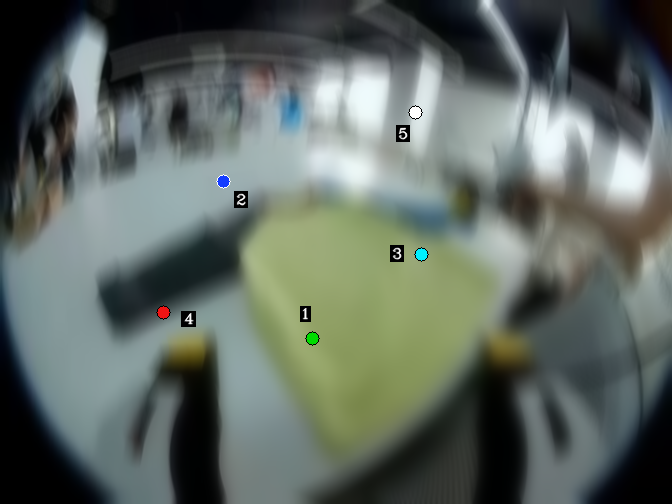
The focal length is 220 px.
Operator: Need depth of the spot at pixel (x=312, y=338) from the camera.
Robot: Around 20.9 centimetres.
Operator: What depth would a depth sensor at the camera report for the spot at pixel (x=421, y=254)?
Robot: Around 35.7 centimetres.
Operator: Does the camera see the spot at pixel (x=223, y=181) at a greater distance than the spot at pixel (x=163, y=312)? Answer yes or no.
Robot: Yes.
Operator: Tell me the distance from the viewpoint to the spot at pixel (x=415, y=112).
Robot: Around 339.0 centimetres.
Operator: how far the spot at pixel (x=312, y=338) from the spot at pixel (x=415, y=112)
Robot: Around 430.2 centimetres.
